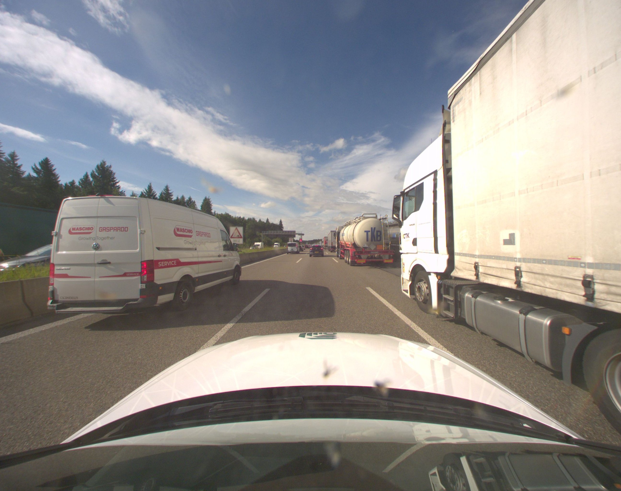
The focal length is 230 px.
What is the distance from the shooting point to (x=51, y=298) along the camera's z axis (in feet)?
12.4

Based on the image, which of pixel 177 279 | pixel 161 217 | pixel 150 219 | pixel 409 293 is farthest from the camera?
pixel 409 293

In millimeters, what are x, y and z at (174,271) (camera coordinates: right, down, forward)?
(-3105, 592, 5146)

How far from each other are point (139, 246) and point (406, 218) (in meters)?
5.84

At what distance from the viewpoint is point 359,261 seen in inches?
563

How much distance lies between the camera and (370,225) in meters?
14.6

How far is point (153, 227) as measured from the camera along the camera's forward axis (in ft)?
15.3

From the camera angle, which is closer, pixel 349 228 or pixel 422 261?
pixel 422 261

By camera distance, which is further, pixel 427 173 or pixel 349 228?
pixel 349 228

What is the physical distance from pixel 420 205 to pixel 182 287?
5966 mm

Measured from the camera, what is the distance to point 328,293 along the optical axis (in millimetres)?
7265

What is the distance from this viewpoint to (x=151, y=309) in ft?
15.0

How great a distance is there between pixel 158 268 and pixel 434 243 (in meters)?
5.52

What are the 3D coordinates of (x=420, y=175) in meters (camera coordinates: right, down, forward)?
(2.39, -1.54, 5.27)

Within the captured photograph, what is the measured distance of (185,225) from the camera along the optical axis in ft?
19.0

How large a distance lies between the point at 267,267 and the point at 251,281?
6026 millimetres

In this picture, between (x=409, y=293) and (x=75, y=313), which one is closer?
(x=75, y=313)

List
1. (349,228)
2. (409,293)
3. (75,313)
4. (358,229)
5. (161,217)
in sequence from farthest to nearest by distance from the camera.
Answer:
(349,228) → (358,229) → (409,293) → (161,217) → (75,313)

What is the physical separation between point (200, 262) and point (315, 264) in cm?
1258

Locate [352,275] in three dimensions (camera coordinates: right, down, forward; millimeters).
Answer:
(1839, 1498, 11265)

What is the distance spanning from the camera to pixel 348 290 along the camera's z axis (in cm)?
762

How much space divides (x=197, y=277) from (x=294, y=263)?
12.8 meters

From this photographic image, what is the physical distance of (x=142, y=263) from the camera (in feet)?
14.1
